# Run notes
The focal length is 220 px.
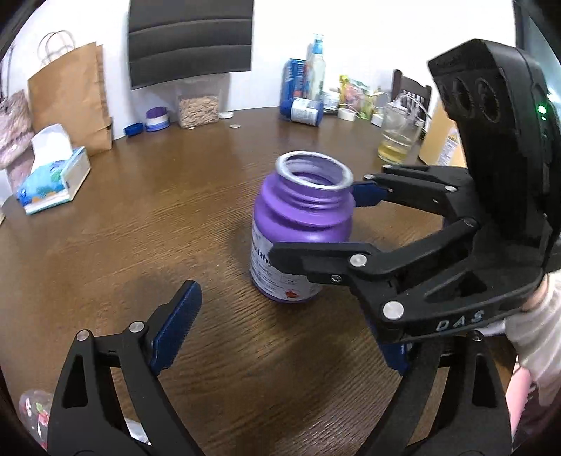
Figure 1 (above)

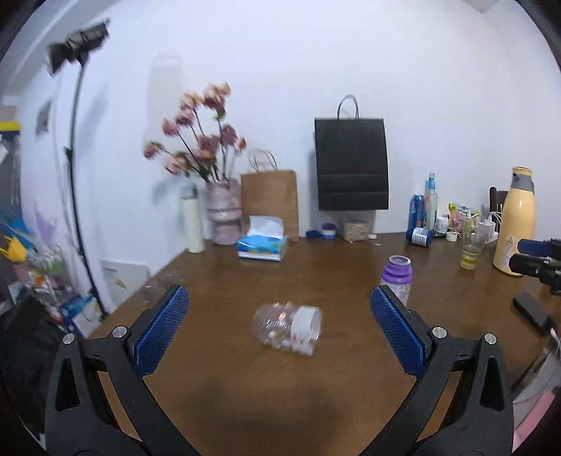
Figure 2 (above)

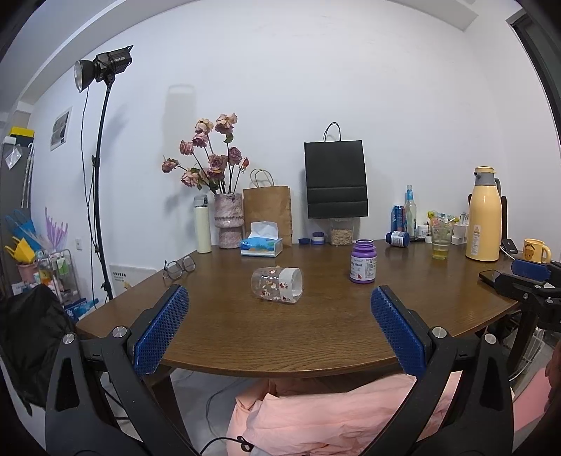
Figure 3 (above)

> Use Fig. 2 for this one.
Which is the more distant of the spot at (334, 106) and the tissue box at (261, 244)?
spot at (334, 106)
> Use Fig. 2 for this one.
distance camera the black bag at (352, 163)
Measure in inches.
27.0
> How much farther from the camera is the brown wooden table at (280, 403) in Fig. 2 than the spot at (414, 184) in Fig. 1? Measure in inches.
2.8
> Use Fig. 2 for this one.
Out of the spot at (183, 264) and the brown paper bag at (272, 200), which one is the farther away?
brown paper bag at (272, 200)
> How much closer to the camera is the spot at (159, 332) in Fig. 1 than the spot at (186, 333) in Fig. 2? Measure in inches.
10.0
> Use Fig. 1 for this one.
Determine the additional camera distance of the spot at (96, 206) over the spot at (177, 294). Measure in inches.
5.0
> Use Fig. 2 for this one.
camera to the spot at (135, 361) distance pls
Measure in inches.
2.1
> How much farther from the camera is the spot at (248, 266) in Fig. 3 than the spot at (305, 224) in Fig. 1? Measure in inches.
22.0
